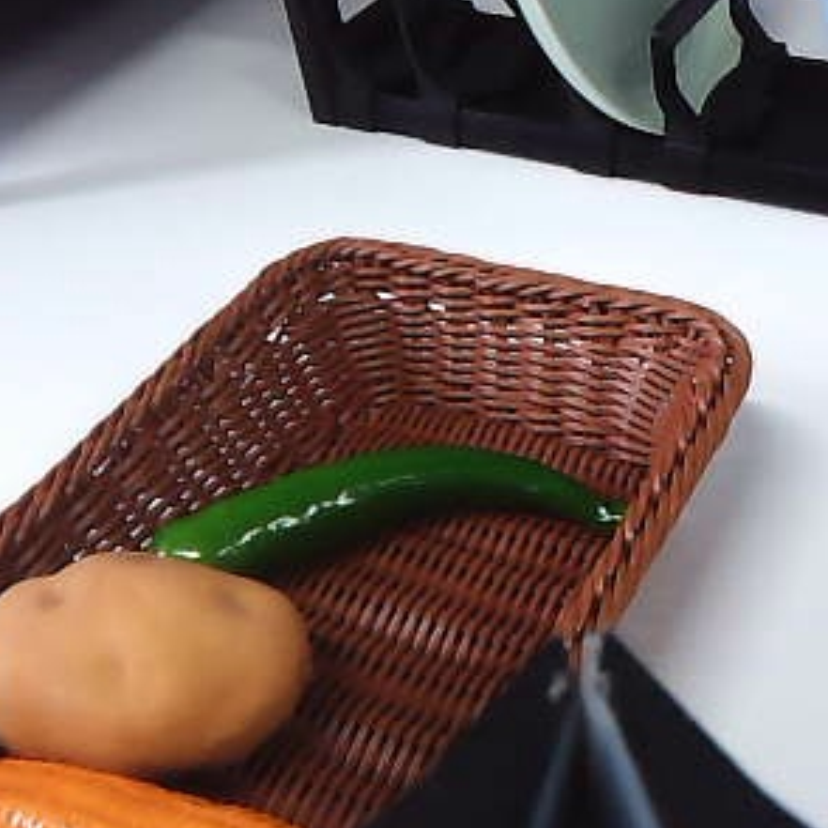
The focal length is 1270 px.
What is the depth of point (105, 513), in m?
0.413
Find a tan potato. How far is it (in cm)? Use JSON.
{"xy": [130, 666], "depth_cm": 34.0}
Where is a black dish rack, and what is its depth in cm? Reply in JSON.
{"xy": [421, 63], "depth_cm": 68.3}
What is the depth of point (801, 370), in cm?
52.7
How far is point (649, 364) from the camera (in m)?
0.458
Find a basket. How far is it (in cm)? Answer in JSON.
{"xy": [364, 345], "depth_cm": 50.2}
